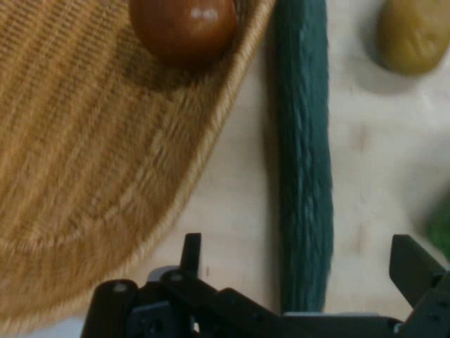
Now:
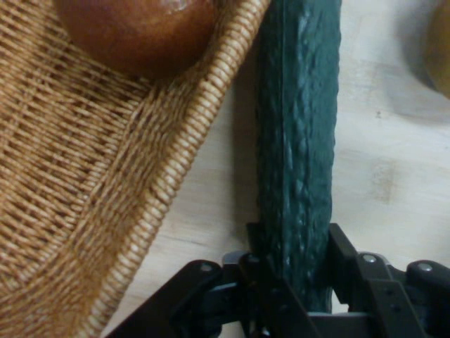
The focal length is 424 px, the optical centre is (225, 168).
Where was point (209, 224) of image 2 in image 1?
[237, 172]
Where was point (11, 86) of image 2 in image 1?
[94, 84]
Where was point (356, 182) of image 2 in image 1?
[339, 138]
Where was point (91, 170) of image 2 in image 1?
[152, 139]
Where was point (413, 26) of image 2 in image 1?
[370, 30]
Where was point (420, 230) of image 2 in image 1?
[386, 168]
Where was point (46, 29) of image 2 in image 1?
[118, 44]
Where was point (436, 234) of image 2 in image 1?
[398, 170]
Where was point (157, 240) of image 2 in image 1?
[201, 186]
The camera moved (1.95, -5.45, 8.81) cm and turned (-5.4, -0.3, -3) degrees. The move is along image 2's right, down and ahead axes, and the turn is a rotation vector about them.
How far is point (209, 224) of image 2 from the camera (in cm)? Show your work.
Match in image 1: (237, 172)
Lens distortion: small
Without the rotation = (237, 172) rotated by (5.4, 0.3, 3) degrees = (240, 133)
Shift in y = 133 − 224 = -91 px
Pixels from centre = 133 − 168 = -35 px
Depth = (focal length × move down − pixels from centre × move ahead) / shift = (424 × (-5.45) − (-35) × 8.81) / (-91) = (-2310.8 − (-308.35)) / (-91) = -2002.45 / (-91) = 22.0 cm
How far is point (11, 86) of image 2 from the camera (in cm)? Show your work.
Match in image 1: (94, 84)
Lens distortion: small
Without the rotation = (94, 84) rotated by (5.4, 0.3, 3) degrees = (99, 35)
Shift in x = 99 − 11 = 88 px
Pixels from centre = 99 − 225 = -126 px
Depth = (focal length × move right − pixels from centre × move ahead) / shift = (424 × 1.95 − (-126) × 8.81) / 88 = (826.8 − (-1110.06)) / 88 = 1936.86 / 88 = 22.0 cm
